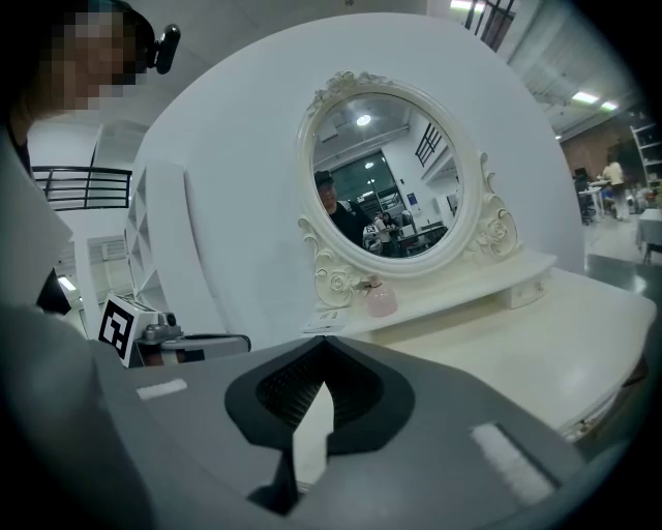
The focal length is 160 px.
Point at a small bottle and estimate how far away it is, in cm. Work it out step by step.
Location: (383, 302)
Edges: (366, 297), (393, 292)
Apparent span = sqrt((393 - 366)**2 + (297 - 292)**2) = 27 px
Real span ~ 6.8 cm
Depth = focal length * real span / apparent span = 160 * 6.8 / 27 = 40.3 cm
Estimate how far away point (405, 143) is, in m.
0.39
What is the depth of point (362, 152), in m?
0.43
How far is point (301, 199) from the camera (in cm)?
46.1
